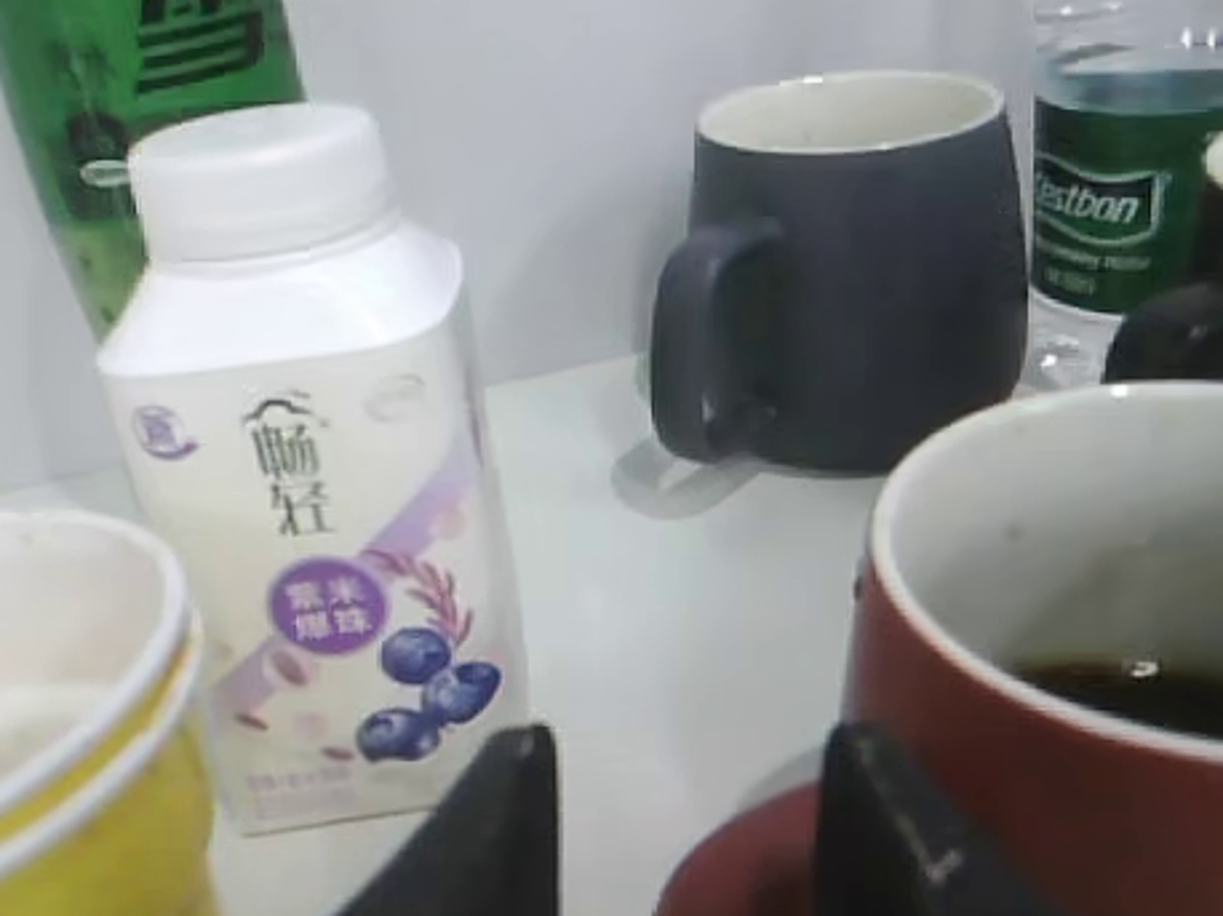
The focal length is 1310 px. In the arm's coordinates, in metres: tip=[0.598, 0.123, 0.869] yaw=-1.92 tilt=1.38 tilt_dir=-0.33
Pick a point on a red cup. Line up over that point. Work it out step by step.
Red cup: at (1184, 751)
Where the gripper would land: (686, 904)
Error right in the picture ≈ 0.039 m
Error up in the picture ≈ -0.008 m (measured in the arm's xy plane; from this camera angle, the point appears above the landing spot)
Picture right, in the arm's axes = (cos(yaw), sin(yaw)) = (cos(-1.92), sin(-1.92)) = (-0.342, -0.940)
Picture up, in the arm's axes = (-sin(yaw), cos(yaw)) = (0.940, -0.342)
Move = error right × picture right + error up × picture up = 0.039 × (-0.342, -0.940) + (-0.008) × (0.940, -0.342) = (-0.021, -0.034) m
Goal = tip + move = (0.598, 0.123) + (-0.021, -0.034) = (0.577, 0.089) m
Distance to move = √((-0.021)² + (-0.034)²) = 0.040 m
Lined up already (within 0.02 m)? 0.040 ≥ 0.02, so no
